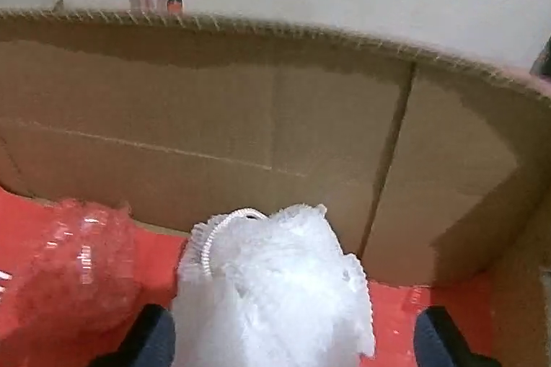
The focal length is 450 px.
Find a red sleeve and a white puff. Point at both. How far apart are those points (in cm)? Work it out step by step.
Red sleeve: pixel (83, 277), depth ≈ 17.9 cm
White puff: pixel (278, 316), depth ≈ 15.5 cm
Difference across the image ≈ 8.7 cm
Depth difference = 17.9 − 15.5 = 2.4 cm
Straight-line distance = √(difference across the image² + depth difference²) = √(8.7² + 2.4²) = 9.0 cm
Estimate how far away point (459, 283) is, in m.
0.222
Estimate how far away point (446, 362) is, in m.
0.089
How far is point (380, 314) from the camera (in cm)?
22.5
